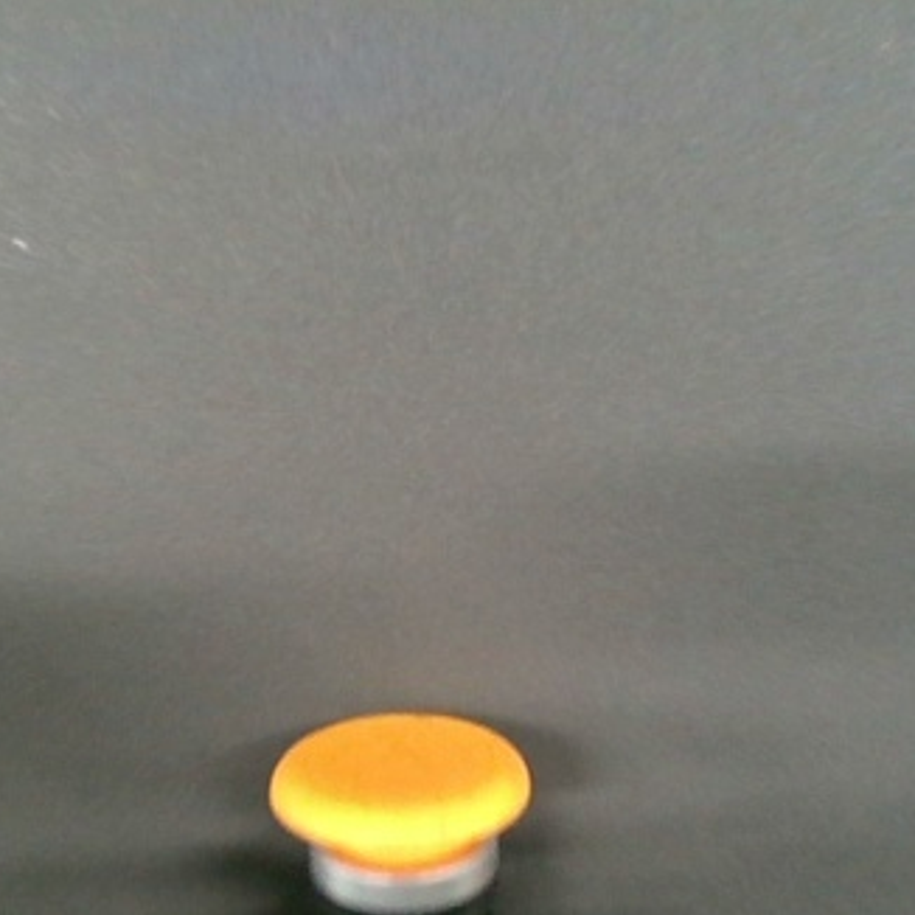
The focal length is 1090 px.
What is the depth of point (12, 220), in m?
0.171
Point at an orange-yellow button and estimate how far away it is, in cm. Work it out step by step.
Pixel: (399, 790)
Opposite edges: (270, 792), (529, 792)
Size in pixels = 529 - 270 = 259 px
Real size ≈ 3.9 cm
Depth = focal length · real size / size in pixels = 1090 · 3.9 / 259 = 16.4 cm
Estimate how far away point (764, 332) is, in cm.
16.6
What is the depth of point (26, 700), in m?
0.188
